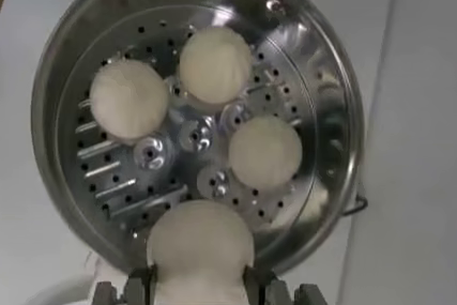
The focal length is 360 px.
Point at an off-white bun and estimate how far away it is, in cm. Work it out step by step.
Location: (216, 52)
Edges: (215, 27), (215, 103)
Size in the image = 103 - 27 = 76 px
True size ≈ 7.3 cm
Distance = focal length · true size / size in the image = 360 · 7.3 / 76 = 34.6 cm
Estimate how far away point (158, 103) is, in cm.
34.1
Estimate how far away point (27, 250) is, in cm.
48.0
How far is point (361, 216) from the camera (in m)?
0.564
